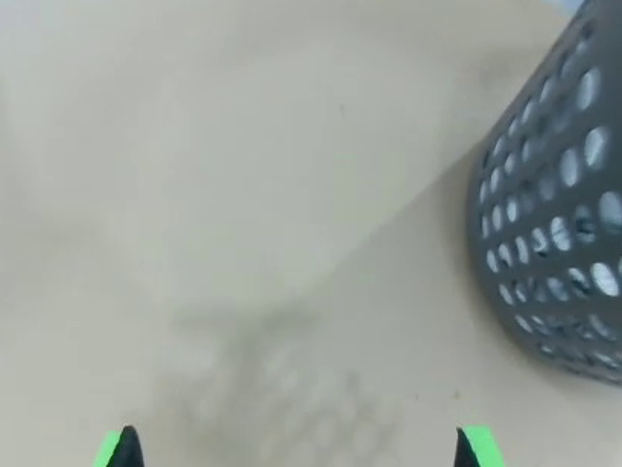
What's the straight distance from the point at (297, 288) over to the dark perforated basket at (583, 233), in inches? roughly 6.8 in
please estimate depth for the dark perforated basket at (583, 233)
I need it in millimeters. roughly 195 mm
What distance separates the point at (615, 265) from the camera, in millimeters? roughly 179 mm
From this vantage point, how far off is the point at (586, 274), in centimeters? roughly 20.3 cm
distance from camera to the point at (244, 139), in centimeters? roughly 33.7 cm
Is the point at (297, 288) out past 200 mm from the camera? yes
